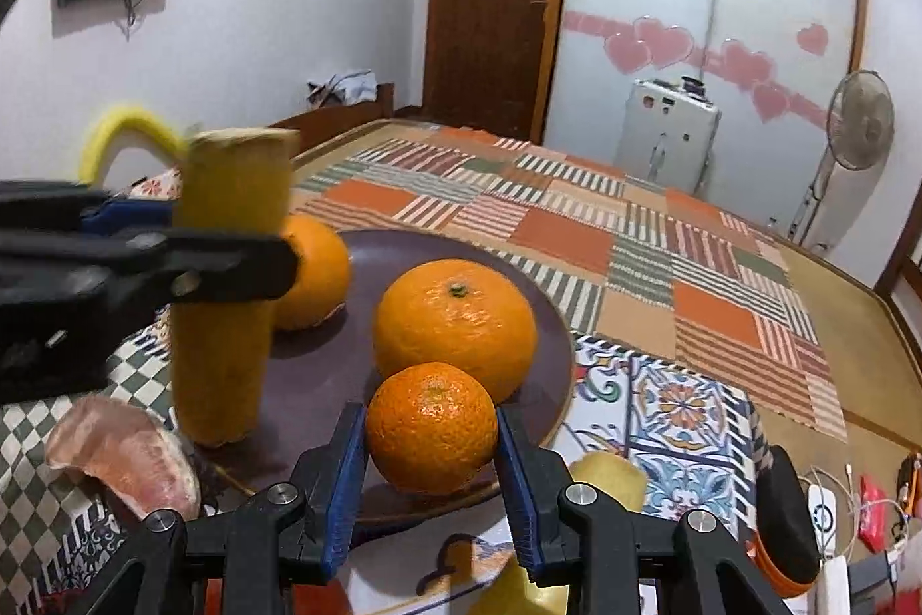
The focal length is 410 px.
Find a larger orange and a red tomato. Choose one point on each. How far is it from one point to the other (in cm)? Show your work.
Larger orange: at (458, 312), depth ≈ 15.0 cm
Red tomato: at (322, 610), depth ≈ 8.7 cm
Gap across the image ≈ 8.9 cm
Depth gap = 15.0 − 8.7 = 6.3 cm
Distance = √(gap across the image² + depth gap²) = √(8.9² + 6.3²) = 10.9 cm
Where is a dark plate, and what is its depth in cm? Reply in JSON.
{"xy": [322, 369], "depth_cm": 19.5}
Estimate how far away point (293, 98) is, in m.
1.64
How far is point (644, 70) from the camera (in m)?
1.44
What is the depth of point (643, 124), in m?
1.31
